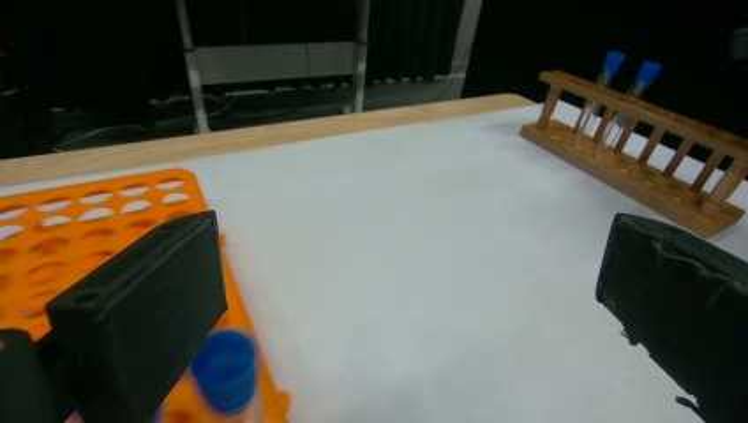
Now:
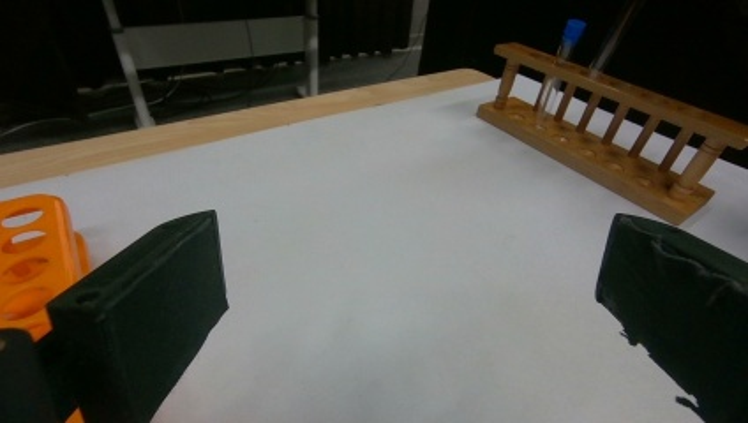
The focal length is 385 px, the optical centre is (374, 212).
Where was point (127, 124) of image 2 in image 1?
[187, 133]
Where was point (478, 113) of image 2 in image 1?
[521, 132]
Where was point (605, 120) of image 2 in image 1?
[641, 143]
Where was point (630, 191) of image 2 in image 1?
[662, 206]
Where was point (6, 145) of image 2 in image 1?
[85, 147]
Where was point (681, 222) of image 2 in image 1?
[710, 237]
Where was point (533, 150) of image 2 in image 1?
[571, 167]
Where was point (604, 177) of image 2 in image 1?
[637, 192]
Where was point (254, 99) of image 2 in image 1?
[302, 116]
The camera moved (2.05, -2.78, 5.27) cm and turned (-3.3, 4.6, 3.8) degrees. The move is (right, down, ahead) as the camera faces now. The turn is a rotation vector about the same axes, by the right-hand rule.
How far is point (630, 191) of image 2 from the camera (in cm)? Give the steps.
In image 1: (662, 206)
Lens distortion: small
Without the rotation = (662, 206) rotated by (3.3, -4.6, -3.8) degrees = (616, 168)
Parallax in y = 168 − 191 = -23 px
Pixels from centre = 168 − 212 = -44 px
Depth = (focal length × move down − pixels from centre × move ahead) ÷ parallax = (385 × (-2.78) − (-44) × 5.27) ÷ (-23) = (-1070.3 − (-231.88)) ÷ (-23) = -838.42 ÷ (-23) = 36.5 cm
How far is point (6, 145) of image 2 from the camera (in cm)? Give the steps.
In image 1: (85, 147)
Lens distortion: small
Without the rotation = (85, 147) rotated by (3.3, -4.6, -3.8) degrees = (25, 141)
Parallax in x = 25 − 6 = 19 px
Pixels from centre = 25 − 374 = -349 px
Depth = (focal length × move right − pixels from centre × move ahead) ÷ parallax = (385 × 2.05 − (-349) × 5.27) ÷ 19 = (789.25 − (-1839.23)) ÷ 19 = 2628.48 ÷ 19 = 138.3 cm
